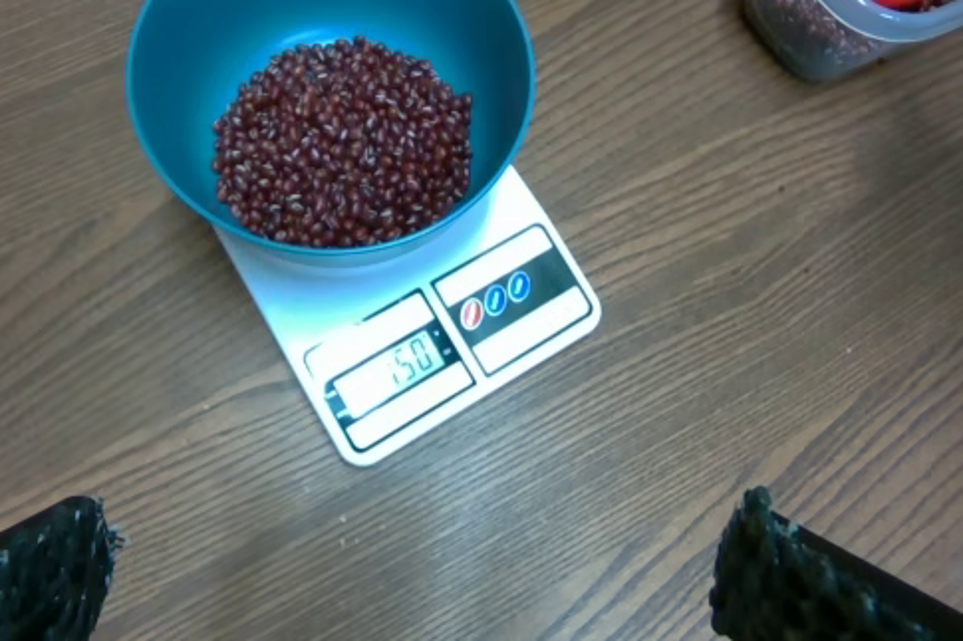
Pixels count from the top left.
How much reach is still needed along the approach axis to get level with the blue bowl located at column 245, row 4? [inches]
10.7 inches
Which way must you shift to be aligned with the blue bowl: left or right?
left
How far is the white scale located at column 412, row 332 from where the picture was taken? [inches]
12.6 inches
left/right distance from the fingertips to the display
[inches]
left: 0.6 inches
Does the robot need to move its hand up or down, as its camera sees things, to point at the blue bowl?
up
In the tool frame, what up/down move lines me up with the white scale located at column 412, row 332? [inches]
down: 3.1 inches
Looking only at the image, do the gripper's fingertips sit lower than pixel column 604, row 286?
yes
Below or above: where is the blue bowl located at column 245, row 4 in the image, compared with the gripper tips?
above
